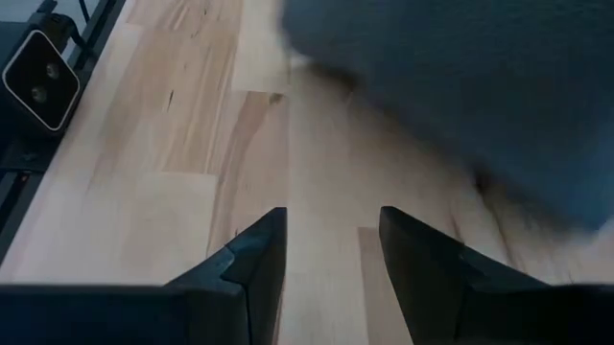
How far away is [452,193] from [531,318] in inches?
7.17

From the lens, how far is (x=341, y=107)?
0.237 meters

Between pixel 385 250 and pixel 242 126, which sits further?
pixel 242 126

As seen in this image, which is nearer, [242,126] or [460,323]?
[460,323]

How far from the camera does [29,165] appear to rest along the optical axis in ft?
0.573

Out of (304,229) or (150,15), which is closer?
(304,229)

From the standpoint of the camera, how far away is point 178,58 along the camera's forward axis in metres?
0.236

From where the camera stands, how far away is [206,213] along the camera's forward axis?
18.2 cm

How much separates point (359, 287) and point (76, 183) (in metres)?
0.172

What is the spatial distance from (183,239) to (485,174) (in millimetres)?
209

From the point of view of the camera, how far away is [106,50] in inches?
9.04

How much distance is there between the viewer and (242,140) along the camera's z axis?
20.9cm

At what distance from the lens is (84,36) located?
0.231 m

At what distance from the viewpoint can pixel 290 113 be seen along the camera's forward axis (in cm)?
22.7

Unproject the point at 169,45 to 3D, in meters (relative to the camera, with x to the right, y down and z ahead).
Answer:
(-0.105, -0.099, 0.241)

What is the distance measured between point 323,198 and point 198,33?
172 mm

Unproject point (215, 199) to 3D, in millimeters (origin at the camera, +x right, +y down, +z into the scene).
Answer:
(-53, 16, 186)

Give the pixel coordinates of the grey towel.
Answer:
(460,86)
